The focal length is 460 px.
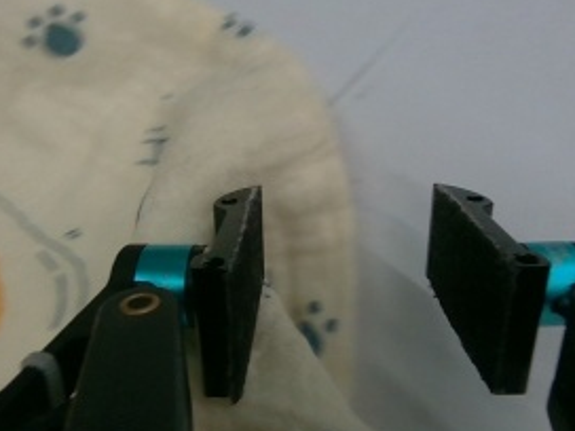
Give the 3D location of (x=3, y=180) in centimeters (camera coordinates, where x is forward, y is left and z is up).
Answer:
(12.8, 7.8, 1.0)

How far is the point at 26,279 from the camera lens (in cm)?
10.8

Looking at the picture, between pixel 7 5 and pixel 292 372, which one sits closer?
pixel 292 372

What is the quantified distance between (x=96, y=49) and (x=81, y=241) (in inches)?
2.36

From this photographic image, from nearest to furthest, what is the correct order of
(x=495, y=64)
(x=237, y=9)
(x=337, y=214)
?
(x=337, y=214) → (x=495, y=64) → (x=237, y=9)

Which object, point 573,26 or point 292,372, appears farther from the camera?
point 573,26

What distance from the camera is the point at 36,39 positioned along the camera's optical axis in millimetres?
130

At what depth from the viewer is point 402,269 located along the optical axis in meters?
0.11

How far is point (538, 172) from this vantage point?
0.388ft

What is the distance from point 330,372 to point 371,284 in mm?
23

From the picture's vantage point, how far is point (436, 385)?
3.96 inches

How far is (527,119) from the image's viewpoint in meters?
0.12

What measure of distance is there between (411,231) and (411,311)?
0.02 metres

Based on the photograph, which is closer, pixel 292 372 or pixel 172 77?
pixel 292 372

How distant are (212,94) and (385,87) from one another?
2.04 inches

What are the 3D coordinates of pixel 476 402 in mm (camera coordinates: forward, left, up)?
(98, -41, -40)

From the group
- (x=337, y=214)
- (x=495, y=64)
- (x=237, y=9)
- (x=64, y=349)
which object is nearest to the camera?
(x=64, y=349)

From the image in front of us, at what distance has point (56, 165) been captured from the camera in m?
0.13

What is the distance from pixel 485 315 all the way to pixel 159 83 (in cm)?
11.0

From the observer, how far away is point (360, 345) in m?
0.11

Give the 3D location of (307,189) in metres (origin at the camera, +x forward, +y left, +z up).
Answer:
(0.106, -0.005, 0.006)

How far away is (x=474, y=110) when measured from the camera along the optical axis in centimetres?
12.9

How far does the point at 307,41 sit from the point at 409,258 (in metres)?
0.08
